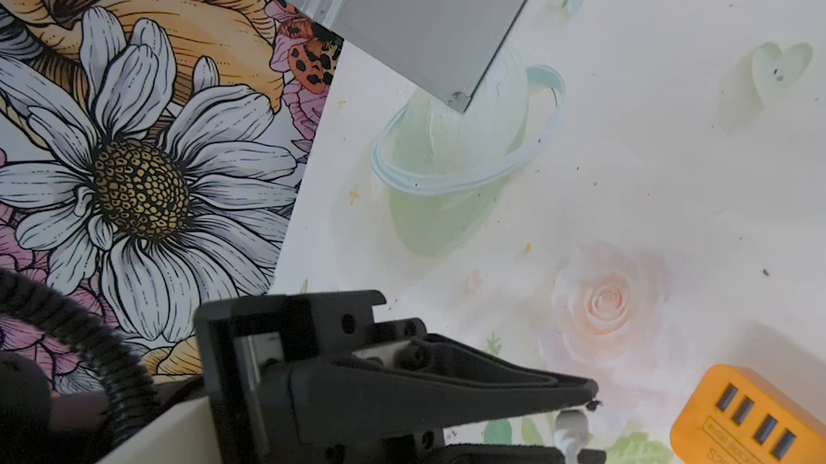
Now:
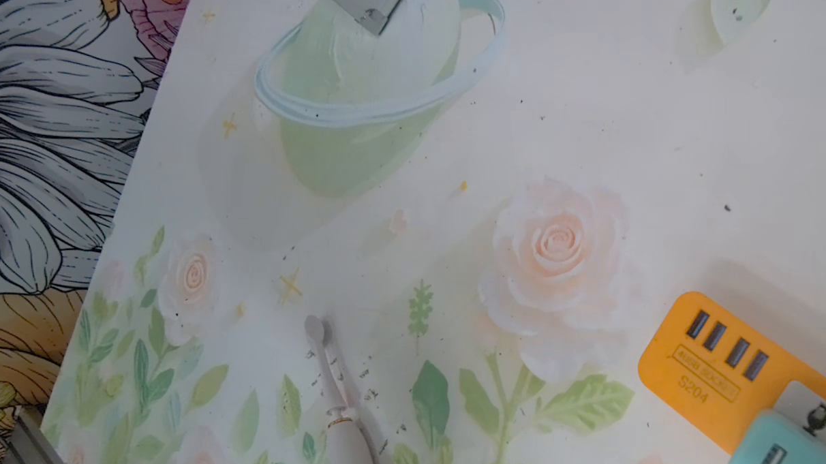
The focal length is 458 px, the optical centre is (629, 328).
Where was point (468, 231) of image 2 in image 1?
[531, 289]
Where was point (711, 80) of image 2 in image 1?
[751, 143]
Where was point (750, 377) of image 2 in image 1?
[777, 455]
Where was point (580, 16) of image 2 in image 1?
[629, 85]
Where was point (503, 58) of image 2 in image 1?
[563, 129]
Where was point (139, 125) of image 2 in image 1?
[293, 194]
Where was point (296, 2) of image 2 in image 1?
[403, 87]
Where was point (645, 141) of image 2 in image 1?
[687, 204]
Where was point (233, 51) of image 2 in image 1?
[357, 131]
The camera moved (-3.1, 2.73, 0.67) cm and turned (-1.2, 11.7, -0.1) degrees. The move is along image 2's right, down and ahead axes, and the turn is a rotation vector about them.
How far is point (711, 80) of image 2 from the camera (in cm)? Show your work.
Same point in image 1: (751, 143)
Lens distortion: small, but non-square pixels can throw off triangulation
Estimated depth ~ 25.8 cm
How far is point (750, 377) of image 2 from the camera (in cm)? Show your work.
Same point in image 1: (777, 455)
Lens distortion: small, but non-square pixels can throw off triangulation
Estimated depth ~ 20.3 cm
